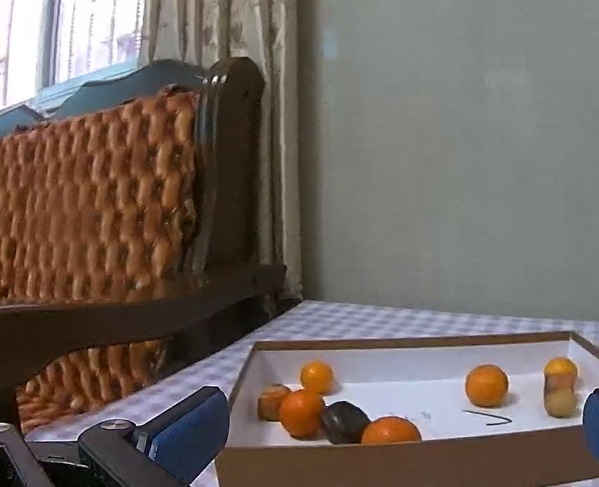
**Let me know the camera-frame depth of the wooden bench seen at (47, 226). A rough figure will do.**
96cm

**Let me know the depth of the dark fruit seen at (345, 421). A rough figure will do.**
39cm

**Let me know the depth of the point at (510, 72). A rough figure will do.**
73cm

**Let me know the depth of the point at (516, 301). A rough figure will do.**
76cm

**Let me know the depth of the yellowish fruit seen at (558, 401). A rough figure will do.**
41cm

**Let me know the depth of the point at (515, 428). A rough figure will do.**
40cm

